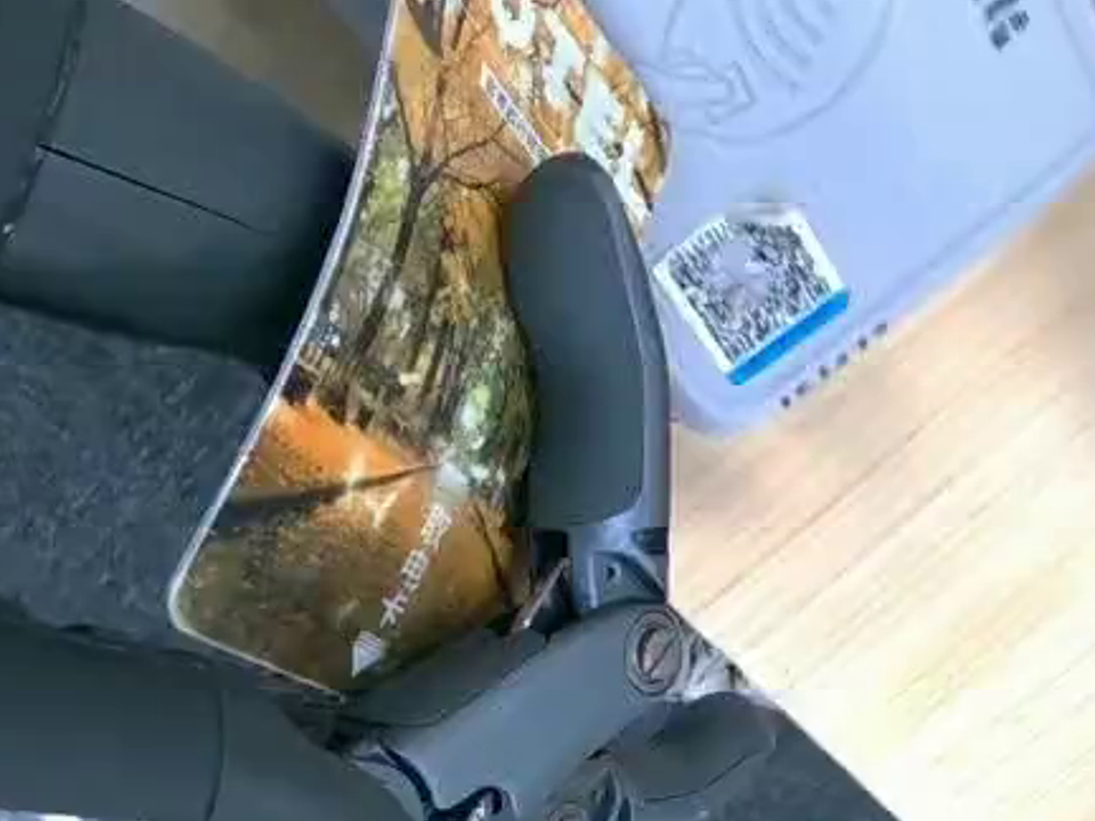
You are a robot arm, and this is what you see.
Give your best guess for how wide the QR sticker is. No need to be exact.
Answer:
2 centimetres
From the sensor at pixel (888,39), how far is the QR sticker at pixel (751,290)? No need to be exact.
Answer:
4 centimetres
